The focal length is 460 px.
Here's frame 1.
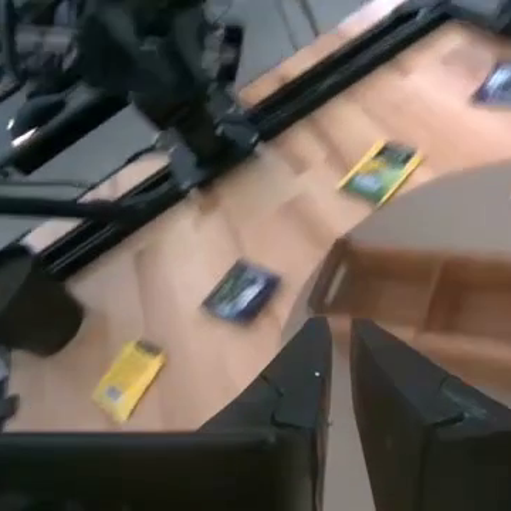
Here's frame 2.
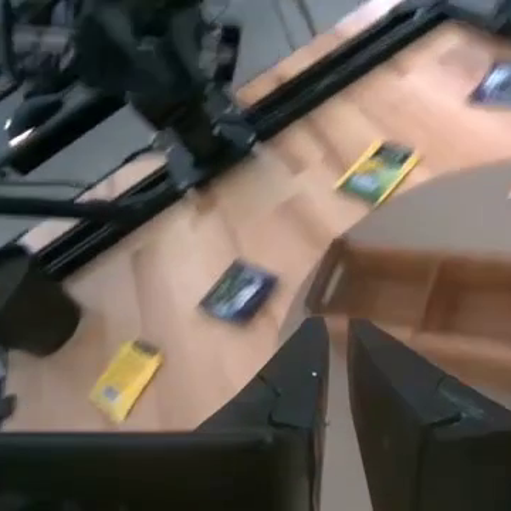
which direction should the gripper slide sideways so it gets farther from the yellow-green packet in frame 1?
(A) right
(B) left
(A) right
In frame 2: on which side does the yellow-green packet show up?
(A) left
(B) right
(A) left
